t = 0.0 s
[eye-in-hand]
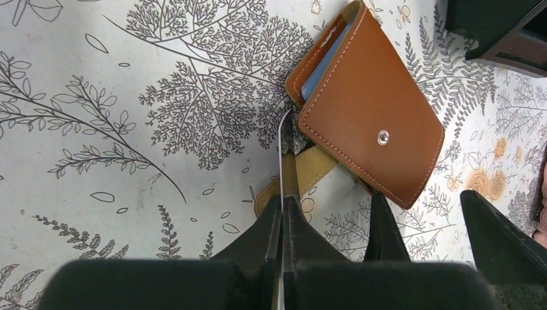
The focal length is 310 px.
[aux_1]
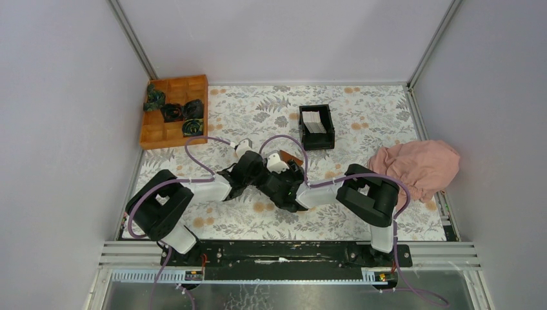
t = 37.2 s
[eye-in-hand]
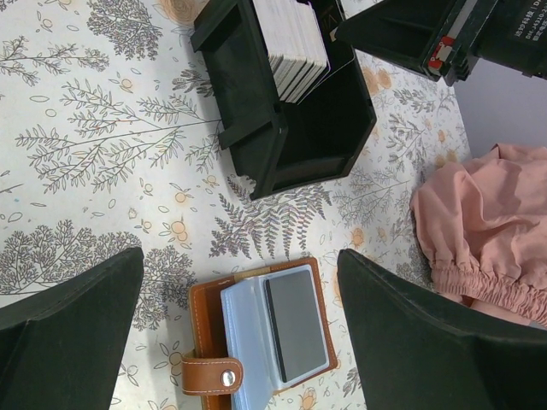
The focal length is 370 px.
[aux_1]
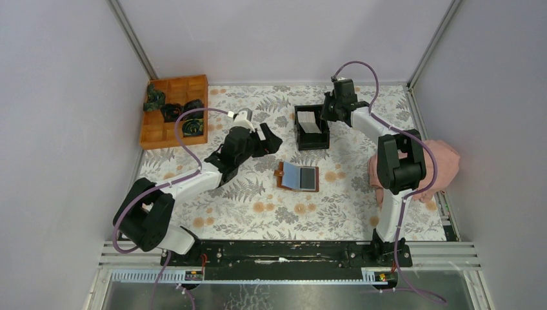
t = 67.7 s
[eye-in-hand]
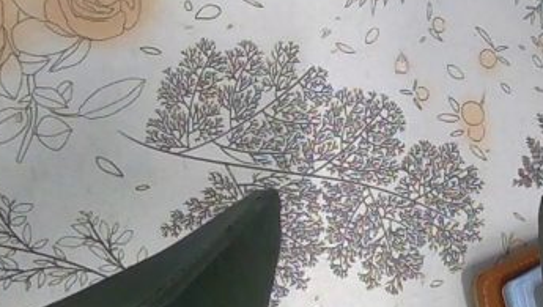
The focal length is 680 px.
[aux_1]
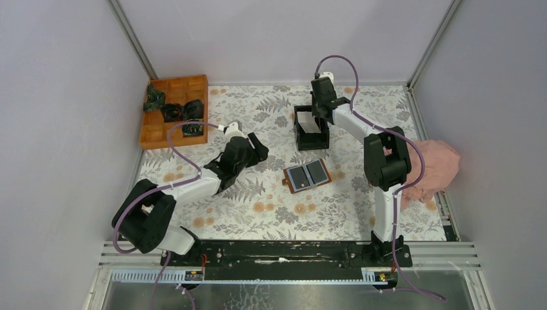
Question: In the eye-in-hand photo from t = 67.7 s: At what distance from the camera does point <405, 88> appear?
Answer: 9.8 inches

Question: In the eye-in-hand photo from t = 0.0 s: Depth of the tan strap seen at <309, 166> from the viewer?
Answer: 6.8 inches

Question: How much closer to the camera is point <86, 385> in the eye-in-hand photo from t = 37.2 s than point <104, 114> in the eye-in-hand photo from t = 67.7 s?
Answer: 4.8 inches

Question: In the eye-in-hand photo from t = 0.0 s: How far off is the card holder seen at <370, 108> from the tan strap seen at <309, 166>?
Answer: 1.8 inches

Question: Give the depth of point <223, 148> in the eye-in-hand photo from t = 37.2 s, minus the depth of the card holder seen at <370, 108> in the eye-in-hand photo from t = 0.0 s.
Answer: 5.7 inches

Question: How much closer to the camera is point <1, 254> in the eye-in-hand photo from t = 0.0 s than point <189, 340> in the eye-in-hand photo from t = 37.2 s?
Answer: 6.0 inches

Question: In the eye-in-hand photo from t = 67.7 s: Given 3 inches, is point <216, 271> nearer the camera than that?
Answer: No

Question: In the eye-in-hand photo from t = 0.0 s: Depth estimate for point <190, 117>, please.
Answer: 5.6 inches

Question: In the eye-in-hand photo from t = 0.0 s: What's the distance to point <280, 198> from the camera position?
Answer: 5.4 inches

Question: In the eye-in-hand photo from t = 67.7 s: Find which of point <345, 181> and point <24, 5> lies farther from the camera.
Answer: Point <345, 181>

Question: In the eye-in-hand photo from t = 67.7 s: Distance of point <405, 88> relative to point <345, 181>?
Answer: 1.7 inches

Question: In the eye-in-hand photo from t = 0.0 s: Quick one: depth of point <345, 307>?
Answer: 1.2 inches

